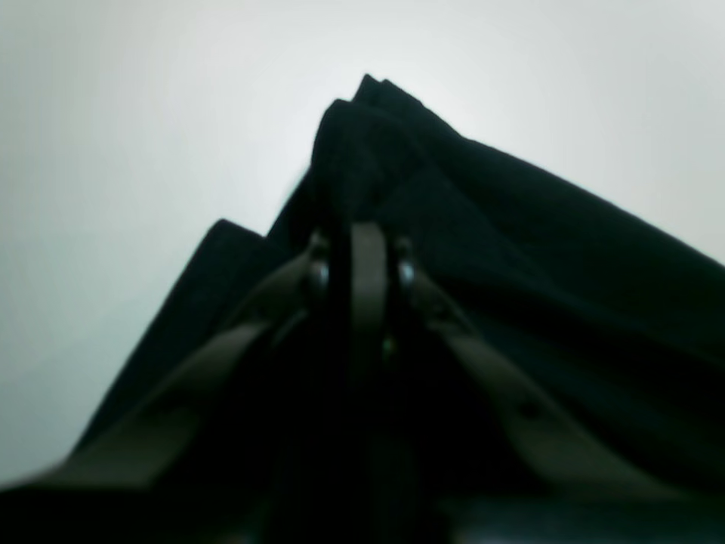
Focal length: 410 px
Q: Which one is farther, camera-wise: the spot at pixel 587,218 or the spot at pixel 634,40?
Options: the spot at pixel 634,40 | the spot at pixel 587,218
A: the spot at pixel 634,40
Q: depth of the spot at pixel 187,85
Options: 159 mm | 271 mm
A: 159 mm
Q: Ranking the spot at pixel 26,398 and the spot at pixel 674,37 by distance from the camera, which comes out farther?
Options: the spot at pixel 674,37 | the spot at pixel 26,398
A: the spot at pixel 674,37
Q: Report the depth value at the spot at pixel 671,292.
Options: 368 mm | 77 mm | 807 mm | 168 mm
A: 168 mm
